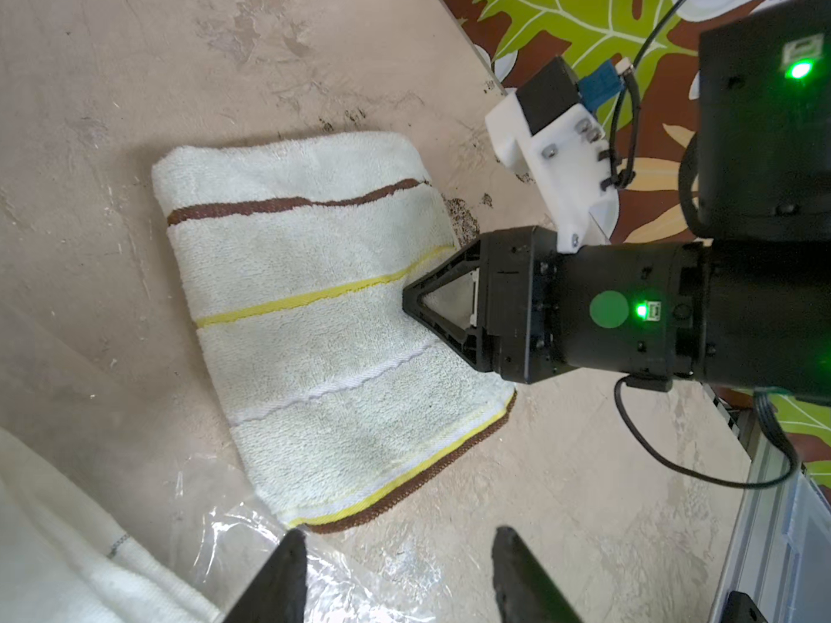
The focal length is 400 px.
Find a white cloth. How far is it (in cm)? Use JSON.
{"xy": [4, 587], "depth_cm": 13.2}
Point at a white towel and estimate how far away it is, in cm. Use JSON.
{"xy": [306, 227], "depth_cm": 23.1}
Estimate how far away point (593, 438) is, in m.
0.324
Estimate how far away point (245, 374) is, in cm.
20.4
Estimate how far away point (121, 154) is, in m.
0.221
